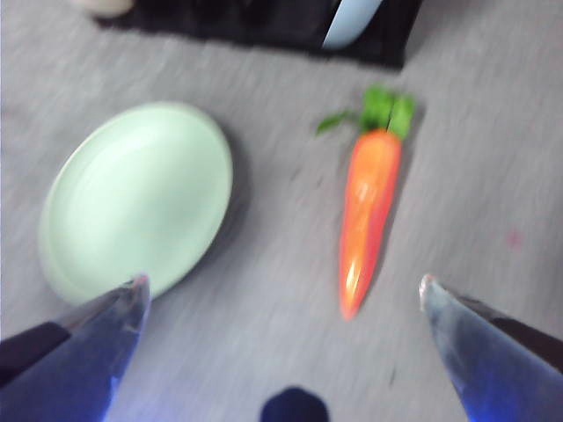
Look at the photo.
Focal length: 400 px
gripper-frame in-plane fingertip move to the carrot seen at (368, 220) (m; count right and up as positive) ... 0.061, -0.044
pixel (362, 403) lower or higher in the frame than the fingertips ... lower
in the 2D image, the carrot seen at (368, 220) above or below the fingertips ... above
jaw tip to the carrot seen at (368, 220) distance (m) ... 0.180
